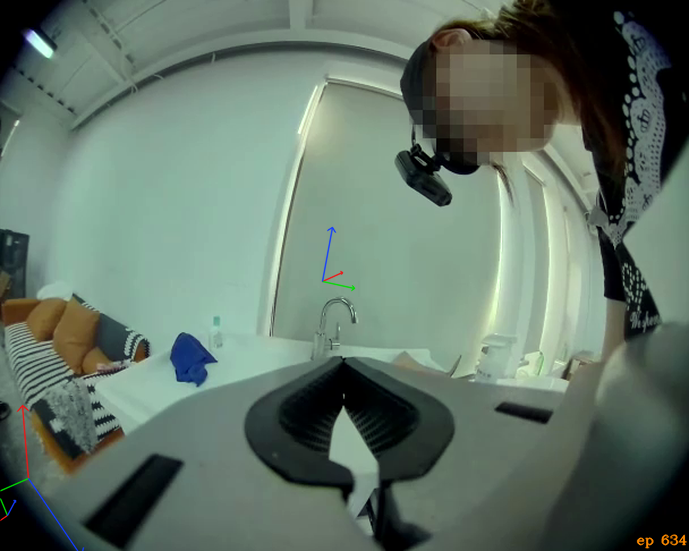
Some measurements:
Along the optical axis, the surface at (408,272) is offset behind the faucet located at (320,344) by 32 cm.
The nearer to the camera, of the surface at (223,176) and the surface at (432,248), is the surface at (223,176).
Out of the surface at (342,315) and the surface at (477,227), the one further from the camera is the surface at (477,227).
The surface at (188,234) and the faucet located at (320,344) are 75 cm apart.
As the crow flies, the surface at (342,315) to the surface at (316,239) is 41 cm.
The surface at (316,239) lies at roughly 85 cm from the camera.
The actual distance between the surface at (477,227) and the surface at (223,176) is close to 156 cm.
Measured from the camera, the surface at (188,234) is 59 cm away.
